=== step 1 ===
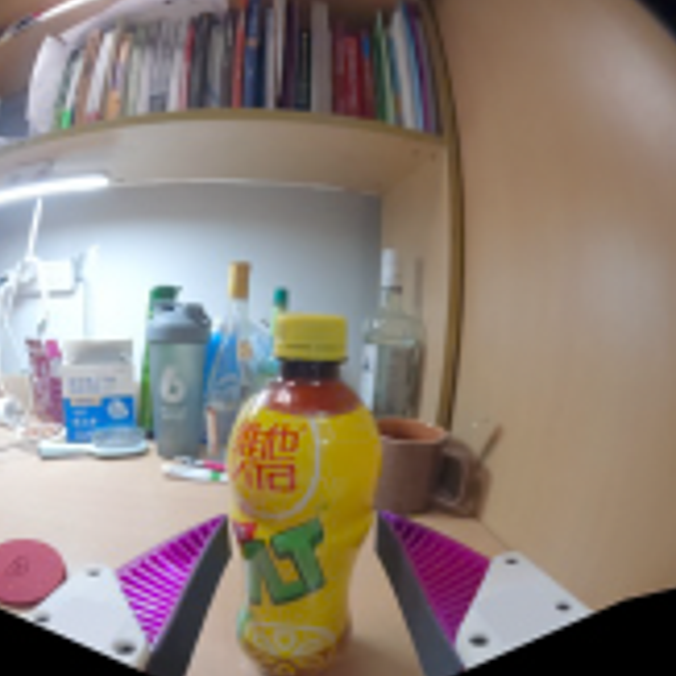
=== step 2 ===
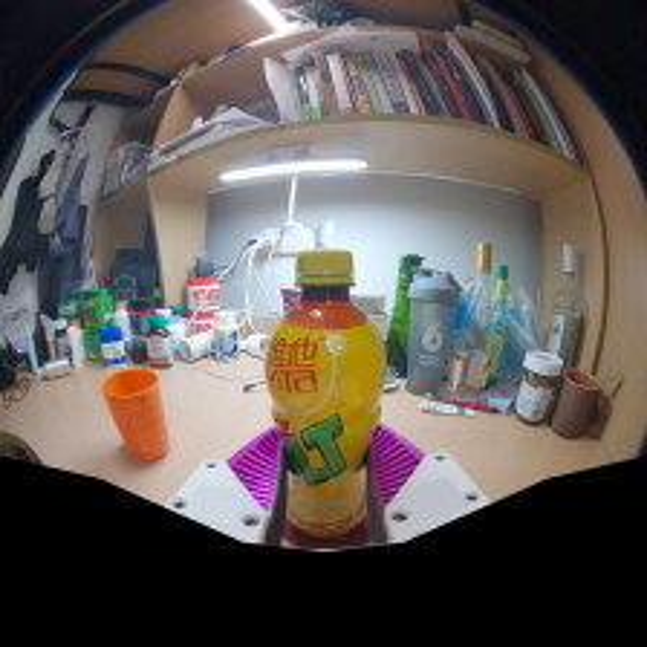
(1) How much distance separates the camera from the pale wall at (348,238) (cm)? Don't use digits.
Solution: Seventy-one centimetres
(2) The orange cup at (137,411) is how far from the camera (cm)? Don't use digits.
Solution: Nineteen centimetres
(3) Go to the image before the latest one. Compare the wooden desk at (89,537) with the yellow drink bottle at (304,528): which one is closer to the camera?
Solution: The yellow drink bottle
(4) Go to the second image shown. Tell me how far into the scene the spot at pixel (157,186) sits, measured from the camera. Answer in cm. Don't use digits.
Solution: Forty-seven centimetres
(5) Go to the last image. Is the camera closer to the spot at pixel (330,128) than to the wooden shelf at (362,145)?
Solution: Yes
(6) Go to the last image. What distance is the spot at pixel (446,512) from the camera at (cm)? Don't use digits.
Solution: Five centimetres
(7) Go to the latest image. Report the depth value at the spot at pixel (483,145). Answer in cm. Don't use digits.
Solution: Twenty-eight centimetres
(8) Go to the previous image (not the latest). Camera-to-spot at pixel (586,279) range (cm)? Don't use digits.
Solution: Twenty-five centimetres
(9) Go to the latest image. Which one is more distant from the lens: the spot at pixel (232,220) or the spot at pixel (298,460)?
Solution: The spot at pixel (232,220)
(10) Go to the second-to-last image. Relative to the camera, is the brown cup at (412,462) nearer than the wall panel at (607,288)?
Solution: No
